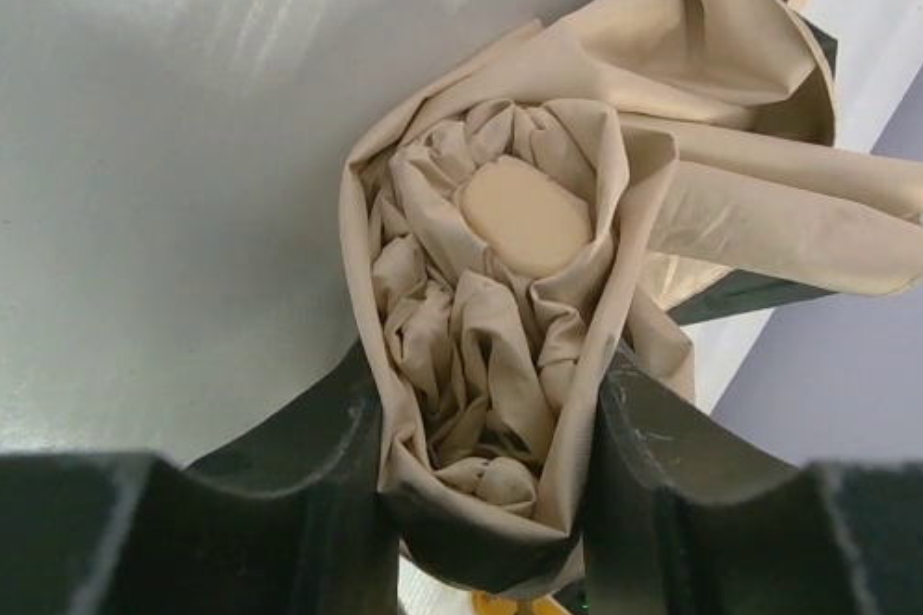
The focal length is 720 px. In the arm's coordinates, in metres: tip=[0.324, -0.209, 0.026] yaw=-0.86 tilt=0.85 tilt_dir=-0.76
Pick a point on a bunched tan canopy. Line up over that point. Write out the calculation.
Bunched tan canopy: pixel (502, 290)
Going straight down, the gripper lands at: (407, 253)
Error right in the image: about -0.013 m, after correcting for the viewing angle (in raw pixels, the point is right of the landing spot)
Error up in the image: about 0.031 m, after correcting for the viewing angle (in raw pixels, the point is below the landing spot)
Image right, in the arm's axes = (cos(yaw), sin(yaw)) = (cos(-0.86), sin(-0.86)) = (0.652, -0.758)
Image up, in the arm's axes = (-sin(yaw), cos(yaw)) = (0.758, 0.652)
Move = error right * image right + error up * image up = -0.013 * (0.652, -0.758) + 0.031 * (0.758, 0.652) = (0.015, 0.030) m
Goal = tip + move = (0.324, -0.209) + (0.015, 0.030) = (0.339, -0.179) m
Length of the move = sqrt(0.015^2 + 0.030^2) = 0.034 m
Already lined up (within 0.02 m)? 0.034 >= 0.02, so no
